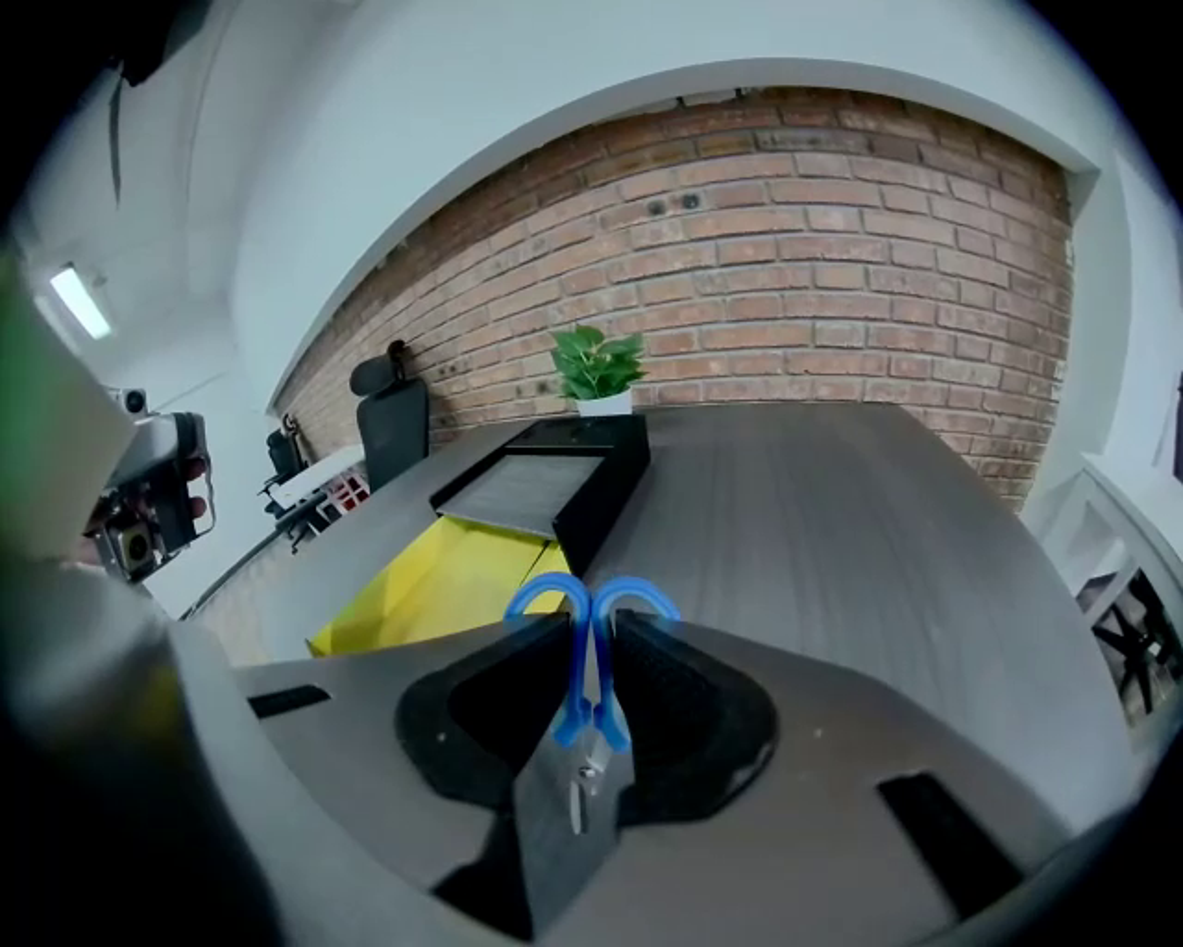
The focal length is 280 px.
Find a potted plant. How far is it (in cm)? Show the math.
Location: (597, 368)
Edges: (559, 370), (642, 370)
Size in the image = 642 - 559 = 83 px
Physical size ≈ 13.5 cm
Depth = focal length * physical size / size in the image = 280 * 13.5 / 83 = 45.5 cm
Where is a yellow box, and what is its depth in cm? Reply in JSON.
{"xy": [427, 589], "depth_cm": 27.0}
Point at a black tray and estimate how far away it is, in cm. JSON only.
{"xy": [549, 487], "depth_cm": 30.8}
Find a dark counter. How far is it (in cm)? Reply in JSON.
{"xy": [849, 498], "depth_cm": 25.5}
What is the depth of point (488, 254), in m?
0.579
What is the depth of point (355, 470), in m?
1.055
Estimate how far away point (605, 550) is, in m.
0.283
